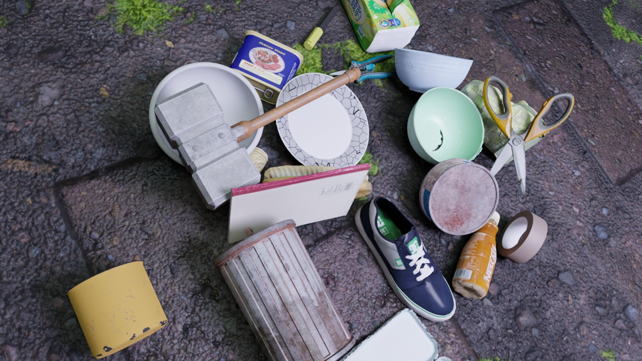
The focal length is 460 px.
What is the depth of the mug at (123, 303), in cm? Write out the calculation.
Edges: (79, 324), (155, 292)
Actual span ≈ 10.9 cm
Span in pixels = √((155 - 79)² + (324 - 292)²) = 82 px
Distance from the camera = focal length × actual span / span in pixels = 460 × 10.9 / 82 = 61.1 cm
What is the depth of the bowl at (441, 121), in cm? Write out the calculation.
Edges: (407, 125), (483, 125)
Actual span ≈ 14.5 cm
Span in pixels = 483 - 407 = 76 px
Distance from the camera = focal length × actual span / span in pixels = 460 × 14.5 / 76 = 87.8 cm
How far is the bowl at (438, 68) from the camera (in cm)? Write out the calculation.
Edges: (394, 61), (467, 73)
Actual span ≈ 14.5 cm
Span in pixels = √((467 - 394)² + (73 - 61)²) = 74 px
Distance from the camera = focal length × actual span / span in pixels = 460 × 14.5 / 74 = 90.1 cm
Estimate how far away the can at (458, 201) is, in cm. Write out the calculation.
Edges: (419, 196), (498, 196)
Actual span ≈ 14.1 cm
Span in pixels = 498 - 419 = 79 px
Distance from the camera = focal length × actual span / span in pixels = 460 × 14.1 / 79 = 82.1 cm
